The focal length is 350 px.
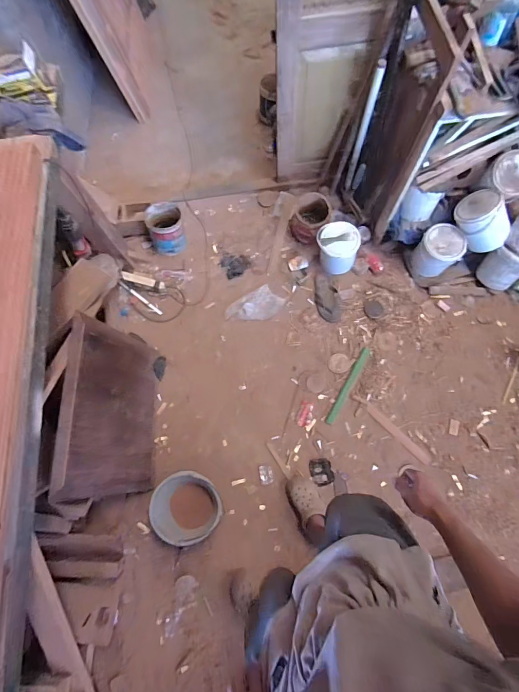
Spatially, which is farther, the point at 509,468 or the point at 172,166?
the point at 172,166

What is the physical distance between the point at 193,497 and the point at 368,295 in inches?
49.01

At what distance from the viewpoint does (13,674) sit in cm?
71.7

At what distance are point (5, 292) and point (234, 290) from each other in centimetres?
109.8

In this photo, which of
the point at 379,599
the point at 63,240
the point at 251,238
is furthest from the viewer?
the point at 251,238

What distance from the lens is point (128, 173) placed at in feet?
7.776

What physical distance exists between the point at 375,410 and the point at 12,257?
4.665 feet

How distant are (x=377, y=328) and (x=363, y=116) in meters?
0.938

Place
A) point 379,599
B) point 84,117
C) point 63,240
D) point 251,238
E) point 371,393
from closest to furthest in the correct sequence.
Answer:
1. point 379,599
2. point 63,240
3. point 371,393
4. point 251,238
5. point 84,117

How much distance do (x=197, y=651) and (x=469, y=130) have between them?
226.7cm

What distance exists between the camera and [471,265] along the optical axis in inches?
67.95

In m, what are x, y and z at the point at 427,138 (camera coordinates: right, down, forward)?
(0.611, -0.754, 1.257)

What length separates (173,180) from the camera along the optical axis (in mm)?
2379

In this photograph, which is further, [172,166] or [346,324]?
[172,166]

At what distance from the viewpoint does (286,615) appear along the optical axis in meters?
0.634

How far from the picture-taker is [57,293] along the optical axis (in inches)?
54.90

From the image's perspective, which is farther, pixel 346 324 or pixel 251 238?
pixel 251 238

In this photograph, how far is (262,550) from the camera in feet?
4.602

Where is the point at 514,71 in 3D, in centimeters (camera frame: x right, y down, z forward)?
(87.0, -93.6, 118.2)

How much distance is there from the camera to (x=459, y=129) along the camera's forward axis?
1356 mm

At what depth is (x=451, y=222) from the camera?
1638mm

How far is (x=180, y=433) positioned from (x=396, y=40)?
176.5cm

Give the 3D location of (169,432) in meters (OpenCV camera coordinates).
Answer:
(-0.412, 0.395, 1.582)
